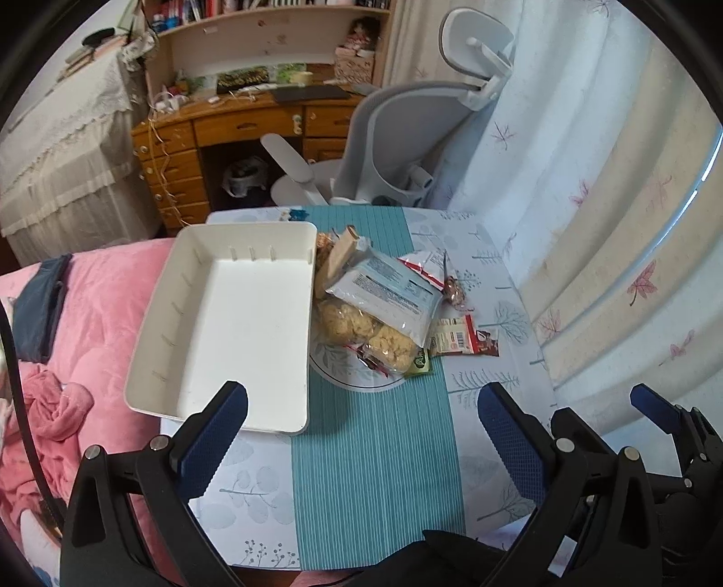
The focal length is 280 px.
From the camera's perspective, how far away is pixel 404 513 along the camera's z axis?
0.947ft

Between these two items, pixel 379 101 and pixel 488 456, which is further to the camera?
pixel 379 101

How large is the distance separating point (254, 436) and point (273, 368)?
10.3cm

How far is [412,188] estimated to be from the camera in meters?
0.722

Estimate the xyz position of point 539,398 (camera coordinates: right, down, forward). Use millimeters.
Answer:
(315, 163, 397)

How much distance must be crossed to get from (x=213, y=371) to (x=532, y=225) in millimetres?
617

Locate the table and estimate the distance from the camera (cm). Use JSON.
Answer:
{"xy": [375, 474], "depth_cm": 31.7}

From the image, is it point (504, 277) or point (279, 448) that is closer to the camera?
point (279, 448)

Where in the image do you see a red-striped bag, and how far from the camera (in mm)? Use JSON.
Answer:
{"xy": [427, 266], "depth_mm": 442}

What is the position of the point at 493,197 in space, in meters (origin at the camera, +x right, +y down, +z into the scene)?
(0.319, -0.260, 0.578)

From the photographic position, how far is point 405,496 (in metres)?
0.302

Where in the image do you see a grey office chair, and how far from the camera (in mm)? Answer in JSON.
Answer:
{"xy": [406, 149], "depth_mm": 642}

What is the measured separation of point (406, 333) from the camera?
36.8 centimetres

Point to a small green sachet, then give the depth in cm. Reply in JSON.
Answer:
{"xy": [418, 363], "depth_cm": 39.3}

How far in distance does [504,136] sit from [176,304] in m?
0.692

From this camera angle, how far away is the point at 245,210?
0.565 meters

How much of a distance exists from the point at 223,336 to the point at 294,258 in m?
0.186

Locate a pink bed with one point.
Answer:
(90, 316)

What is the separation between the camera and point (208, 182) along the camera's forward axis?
1.152 m

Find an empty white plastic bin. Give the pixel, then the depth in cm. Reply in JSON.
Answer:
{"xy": [235, 325], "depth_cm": 41.2}

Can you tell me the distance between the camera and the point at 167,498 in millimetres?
45

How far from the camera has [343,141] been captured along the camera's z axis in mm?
1069

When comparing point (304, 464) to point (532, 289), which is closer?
point (304, 464)
